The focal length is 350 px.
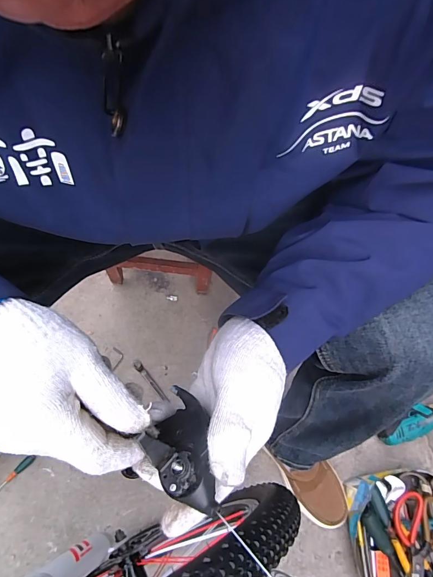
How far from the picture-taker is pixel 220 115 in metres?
0.230

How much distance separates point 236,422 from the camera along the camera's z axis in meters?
0.224

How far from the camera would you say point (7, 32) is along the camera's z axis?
0.612 ft

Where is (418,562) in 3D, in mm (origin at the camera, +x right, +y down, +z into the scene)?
(381, 523, 644)

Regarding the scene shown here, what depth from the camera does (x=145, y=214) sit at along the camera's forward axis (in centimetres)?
28.2

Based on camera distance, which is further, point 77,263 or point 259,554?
point 77,263

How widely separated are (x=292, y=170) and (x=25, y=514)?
0.807m

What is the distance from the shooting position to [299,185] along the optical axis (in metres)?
0.300

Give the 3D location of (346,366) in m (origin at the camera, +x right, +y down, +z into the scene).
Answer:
(0.136, 0.088, 0.389)

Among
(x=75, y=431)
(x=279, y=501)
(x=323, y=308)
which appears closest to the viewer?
(x=75, y=431)

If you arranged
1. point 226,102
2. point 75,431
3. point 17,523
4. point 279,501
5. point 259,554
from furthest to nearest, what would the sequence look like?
1. point 17,523
2. point 279,501
3. point 259,554
4. point 226,102
5. point 75,431

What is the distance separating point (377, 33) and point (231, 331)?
191 mm

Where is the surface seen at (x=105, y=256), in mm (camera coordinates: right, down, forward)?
(-154, -40, 480)

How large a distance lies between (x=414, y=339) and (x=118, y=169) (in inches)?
11.45

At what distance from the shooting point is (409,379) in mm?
364

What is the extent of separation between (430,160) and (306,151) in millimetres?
105

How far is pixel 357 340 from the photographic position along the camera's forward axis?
0.371m

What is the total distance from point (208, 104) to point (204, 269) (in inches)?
21.86

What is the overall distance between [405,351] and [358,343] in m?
0.040

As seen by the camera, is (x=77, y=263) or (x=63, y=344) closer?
(x=63, y=344)

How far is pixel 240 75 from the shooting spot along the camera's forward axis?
216mm

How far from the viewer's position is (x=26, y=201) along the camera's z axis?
256mm

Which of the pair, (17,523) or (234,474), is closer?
(234,474)
